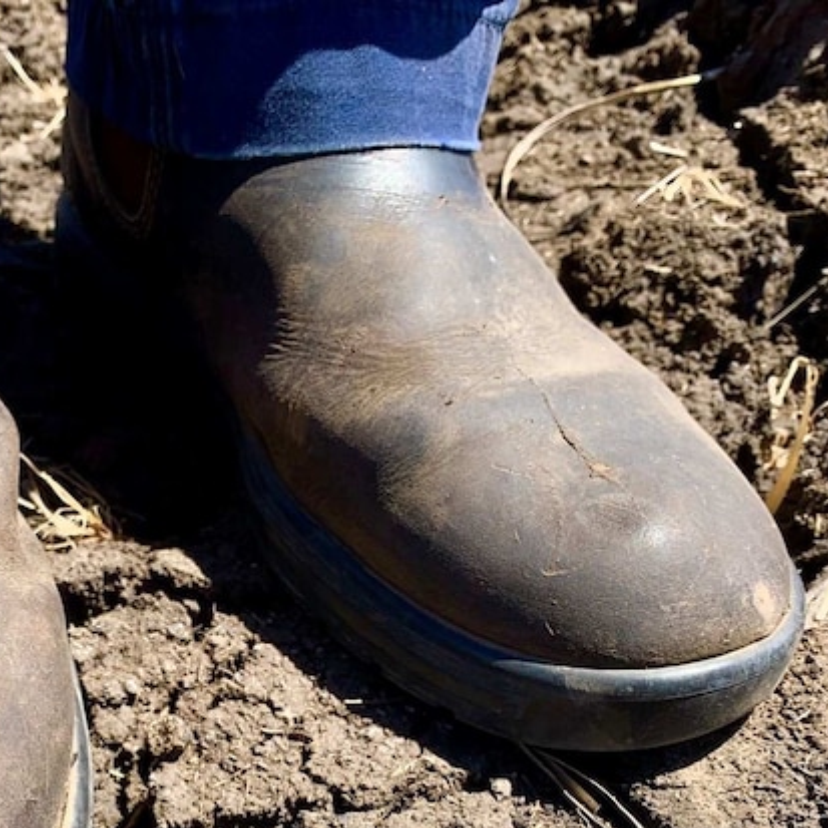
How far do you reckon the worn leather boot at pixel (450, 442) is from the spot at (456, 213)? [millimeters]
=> 61 millimetres.
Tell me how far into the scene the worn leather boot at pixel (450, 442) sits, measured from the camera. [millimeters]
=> 480 millimetres.
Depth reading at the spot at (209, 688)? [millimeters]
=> 501 millimetres.
